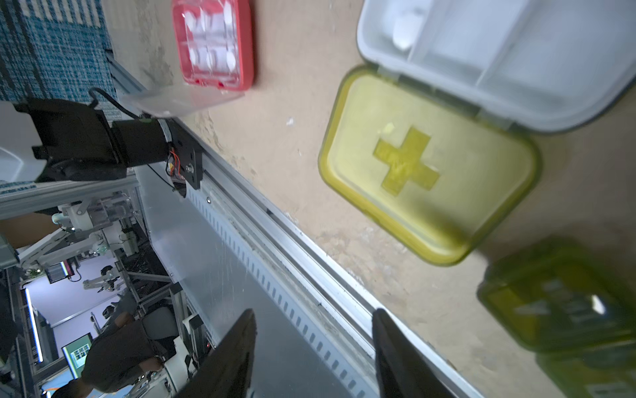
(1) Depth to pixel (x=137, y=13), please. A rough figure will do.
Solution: 12 inches
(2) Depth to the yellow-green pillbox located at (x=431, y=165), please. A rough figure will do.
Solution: 5 inches
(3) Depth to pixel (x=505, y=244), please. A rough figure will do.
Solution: 4 inches
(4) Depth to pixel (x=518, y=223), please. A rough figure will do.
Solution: 4 inches
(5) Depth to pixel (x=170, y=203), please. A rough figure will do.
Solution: 19 inches
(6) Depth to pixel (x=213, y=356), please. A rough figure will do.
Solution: 3 inches
